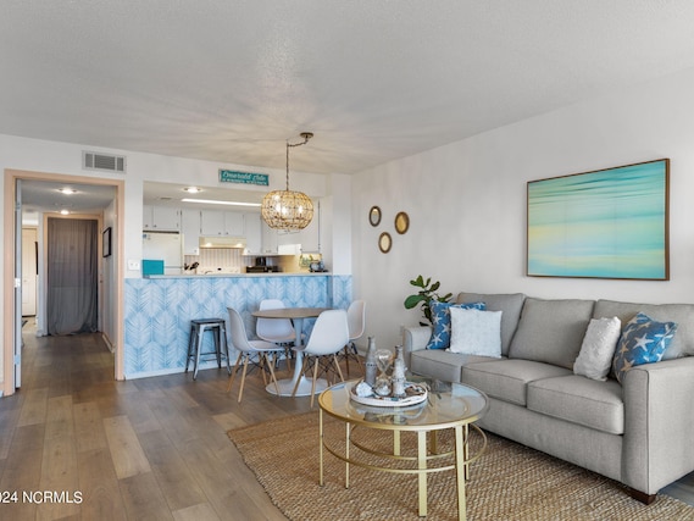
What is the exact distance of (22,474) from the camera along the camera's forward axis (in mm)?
2758

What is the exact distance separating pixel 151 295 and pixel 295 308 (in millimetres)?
1630

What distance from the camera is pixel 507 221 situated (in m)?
4.19

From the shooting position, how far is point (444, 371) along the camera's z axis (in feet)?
11.4

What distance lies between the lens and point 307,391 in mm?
4384

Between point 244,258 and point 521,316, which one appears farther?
point 244,258

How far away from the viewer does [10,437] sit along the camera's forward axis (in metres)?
3.35

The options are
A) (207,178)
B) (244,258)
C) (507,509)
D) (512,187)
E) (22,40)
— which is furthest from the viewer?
(244,258)

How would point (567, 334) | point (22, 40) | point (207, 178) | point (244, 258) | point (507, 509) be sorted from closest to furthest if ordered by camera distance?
point (507, 509), point (22, 40), point (567, 334), point (207, 178), point (244, 258)

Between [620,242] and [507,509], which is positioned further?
[620,242]

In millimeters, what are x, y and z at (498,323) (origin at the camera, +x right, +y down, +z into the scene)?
(1231, 515, 3702)

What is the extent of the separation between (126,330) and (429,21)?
441 centimetres

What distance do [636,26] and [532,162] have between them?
1.57 metres

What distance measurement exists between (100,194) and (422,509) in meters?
6.19

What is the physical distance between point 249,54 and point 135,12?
645 millimetres

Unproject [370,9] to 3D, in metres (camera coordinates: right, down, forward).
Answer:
(0.12, -1.26, 2.31)

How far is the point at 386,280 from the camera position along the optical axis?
579 cm

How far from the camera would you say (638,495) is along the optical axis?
2305 mm

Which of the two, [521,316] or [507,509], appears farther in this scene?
[521,316]

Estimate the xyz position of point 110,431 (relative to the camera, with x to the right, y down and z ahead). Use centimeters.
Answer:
(-174, 126, 346)

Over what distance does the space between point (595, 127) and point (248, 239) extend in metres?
6.42

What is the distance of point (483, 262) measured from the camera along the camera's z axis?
175 inches

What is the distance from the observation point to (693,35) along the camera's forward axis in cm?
254
